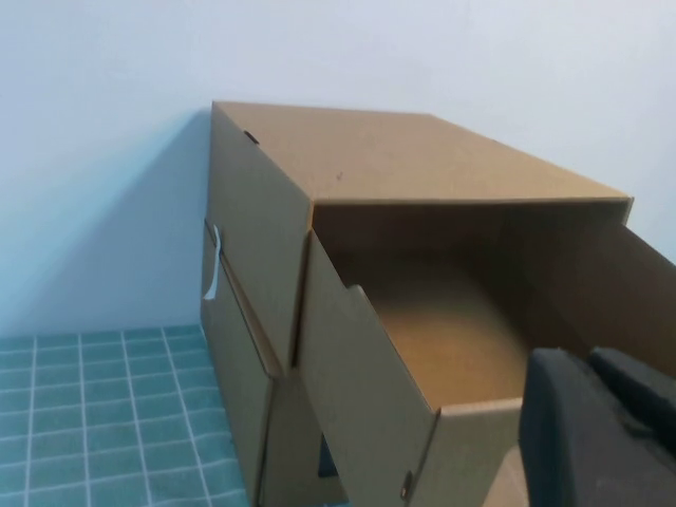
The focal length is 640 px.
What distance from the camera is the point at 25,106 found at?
2.002 ft

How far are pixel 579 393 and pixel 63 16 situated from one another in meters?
0.61

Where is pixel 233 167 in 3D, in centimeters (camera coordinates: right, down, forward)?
(-9.5, -8.2, 57.3)

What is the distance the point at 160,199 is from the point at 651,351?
0.49 metres

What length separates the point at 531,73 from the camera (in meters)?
0.75

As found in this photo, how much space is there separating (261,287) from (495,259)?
9.68 inches

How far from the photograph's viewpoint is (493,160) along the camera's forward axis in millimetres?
538

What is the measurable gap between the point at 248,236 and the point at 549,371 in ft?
1.46

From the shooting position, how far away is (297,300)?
1.399 ft

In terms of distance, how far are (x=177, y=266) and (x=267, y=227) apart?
11.62 inches

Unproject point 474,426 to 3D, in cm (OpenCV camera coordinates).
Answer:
(6.0, 7.5, 28.9)

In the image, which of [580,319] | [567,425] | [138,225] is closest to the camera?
[567,425]

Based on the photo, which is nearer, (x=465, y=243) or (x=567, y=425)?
(x=567, y=425)

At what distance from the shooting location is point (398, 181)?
0.45m

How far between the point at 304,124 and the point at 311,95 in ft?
0.35

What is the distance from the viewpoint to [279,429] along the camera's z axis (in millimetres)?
483

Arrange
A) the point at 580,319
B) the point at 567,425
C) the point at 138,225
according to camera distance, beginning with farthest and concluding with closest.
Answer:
the point at 138,225 → the point at 580,319 → the point at 567,425

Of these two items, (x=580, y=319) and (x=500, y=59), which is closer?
(x=580, y=319)

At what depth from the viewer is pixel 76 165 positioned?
0.65 m

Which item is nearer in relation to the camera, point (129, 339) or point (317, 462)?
point (317, 462)

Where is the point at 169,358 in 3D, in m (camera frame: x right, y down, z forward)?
(-0.189, 0.110, 0.716)

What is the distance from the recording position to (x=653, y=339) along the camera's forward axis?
44.2cm

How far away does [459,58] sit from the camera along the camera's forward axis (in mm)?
716
